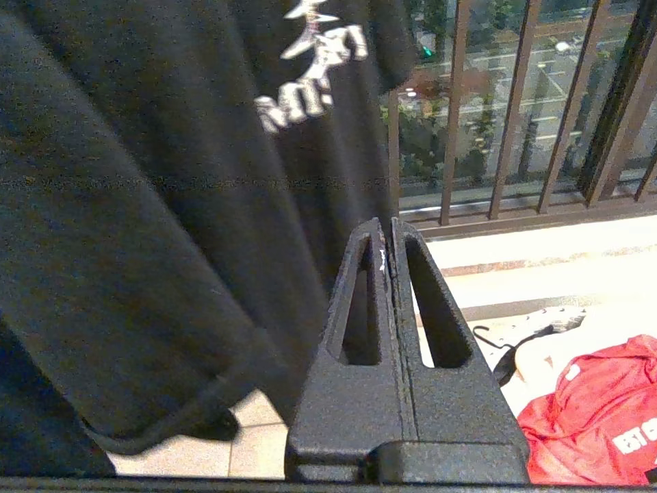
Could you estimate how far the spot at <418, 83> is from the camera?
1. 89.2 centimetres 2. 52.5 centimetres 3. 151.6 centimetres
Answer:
1.
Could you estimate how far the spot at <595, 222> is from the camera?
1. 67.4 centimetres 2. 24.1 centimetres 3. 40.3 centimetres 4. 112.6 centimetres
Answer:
4.
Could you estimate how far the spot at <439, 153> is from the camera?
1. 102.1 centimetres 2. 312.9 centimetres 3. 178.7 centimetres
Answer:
1.
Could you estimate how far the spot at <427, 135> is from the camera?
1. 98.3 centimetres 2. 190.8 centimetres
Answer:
1.
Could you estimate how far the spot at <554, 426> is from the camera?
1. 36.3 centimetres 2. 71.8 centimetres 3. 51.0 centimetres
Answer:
2.
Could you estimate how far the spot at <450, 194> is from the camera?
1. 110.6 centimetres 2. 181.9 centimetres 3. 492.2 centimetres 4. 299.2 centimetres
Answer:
1.
